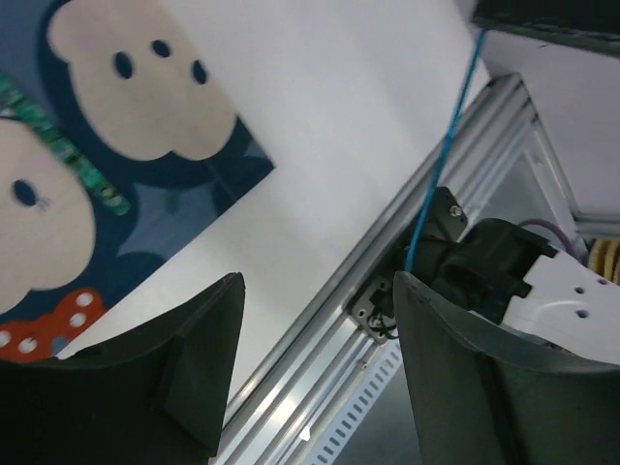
is the camera less than 800 mm away from point [589, 88]
Reply YES or NO.
YES.
does point [495, 224] sit closer to the lens than point [55, 283] does
Reply YES or NO.
NO.
What distance is point [573, 208] from the camera at (mm)?
About 640 mm.
distance camera point [487, 77]
In mm, please.
About 501 mm.
Checking: how far is point [207, 49] from my camera right now (mm)?
About 314 mm.
Depth of point [181, 325] from the viewer (mm)?
About 91 mm.
